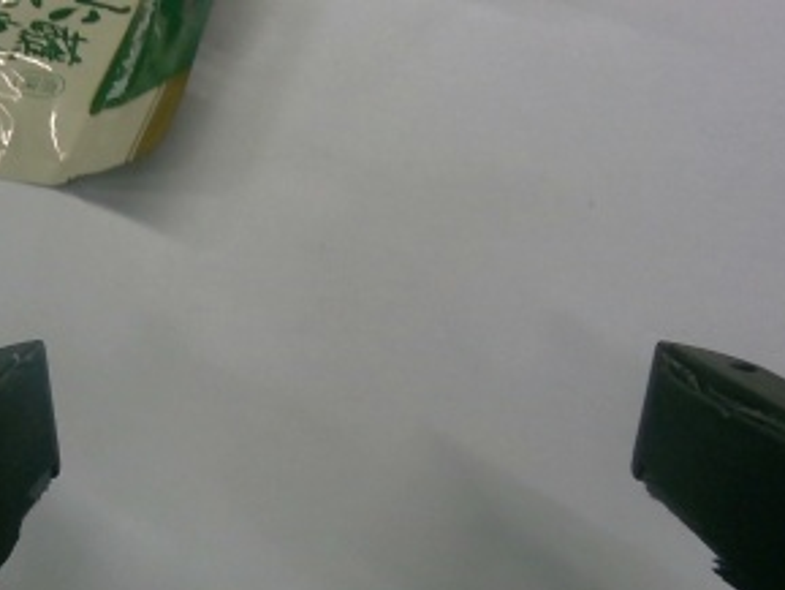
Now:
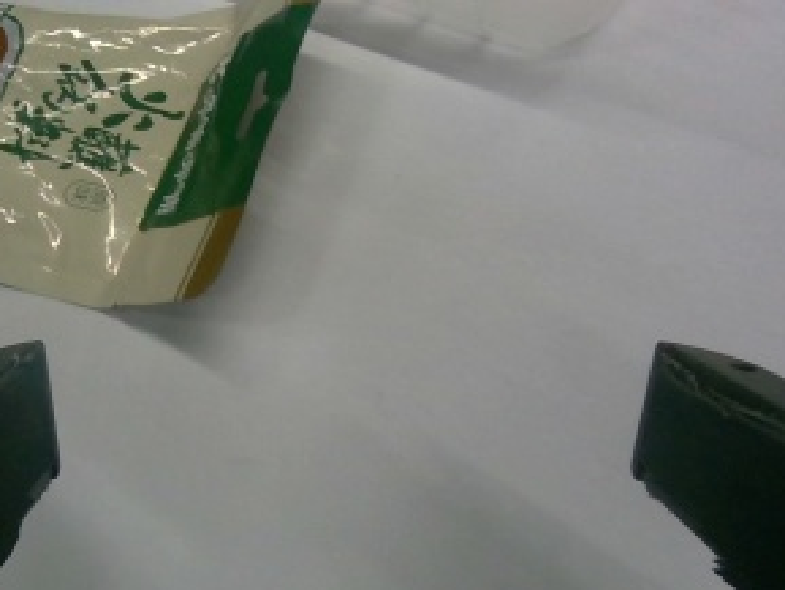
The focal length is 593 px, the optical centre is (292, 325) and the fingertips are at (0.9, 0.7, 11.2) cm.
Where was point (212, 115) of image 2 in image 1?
[158, 4]
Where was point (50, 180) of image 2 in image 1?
out of view
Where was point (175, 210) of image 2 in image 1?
[124, 92]
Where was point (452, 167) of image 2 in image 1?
[387, 53]
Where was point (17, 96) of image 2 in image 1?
out of view
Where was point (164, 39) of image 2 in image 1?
out of view
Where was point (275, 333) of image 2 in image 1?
[224, 201]
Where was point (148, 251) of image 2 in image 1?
[98, 131]
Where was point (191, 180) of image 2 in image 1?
[139, 64]
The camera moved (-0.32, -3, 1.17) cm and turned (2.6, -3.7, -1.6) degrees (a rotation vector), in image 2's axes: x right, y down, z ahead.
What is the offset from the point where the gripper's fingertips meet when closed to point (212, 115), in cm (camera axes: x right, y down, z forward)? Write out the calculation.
In image 1: (158, 4)
Lens distortion: small
Without the rotation = (158, 4) rotated by (-2.6, 3.7, 1.6) degrees = (209, 39)
Disparity in y = 39 − 115 = -76 px
Pixels from centre = 39 − 325 = -286 px
Depth = (focal length × move down − pixels from centre × move ahead) ÷ disparity = (593 × (-3) − (-286) × 1.17) ÷ (-76) = (-1779 − (-334.62)) ÷ (-76) = -1444.38 ÷ (-76) = 19.0 cm
Right of the camera = (x − centre x) × depth ÷ focal length = (212 − 292) × 19.0 ÷ 593 = -2.6 cm
Down from the camera = (y − centre y) × depth ÷ focal length = (115 − 325) × 19.0 ÷ 593 = -6.7 cm
Offset = (right, down, depth) − fingertips = (-2.6, -6.7, 19.0) − (0.9, 0.7, 11.2) = (-3.5, -7.4, 7.8) cm
Would the fingertips close on that exact spot? no
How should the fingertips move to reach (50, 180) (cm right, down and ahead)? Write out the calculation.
In image 1: out of view, so can't triangulate
Estimated depth ≈ 18.7 cm
Right of the camera = (x − centre x) × depth ÷ focal length = (50 − 292) × 18.7 ÷ 593 = -7.6 cm
Down from the camera = (y − centre y) × depth ÷ focal length = (180 − 325) × 18.7 ÷ 593 = -4.6 cm
Offset = (right, down, depth) − fingertips = (-7.6, -4.6, 18.7) − (0.9, 0.7, 11.2) = (-8.5, -5.3, 7.5) cm
Would the fingertips close on that exact spot? no
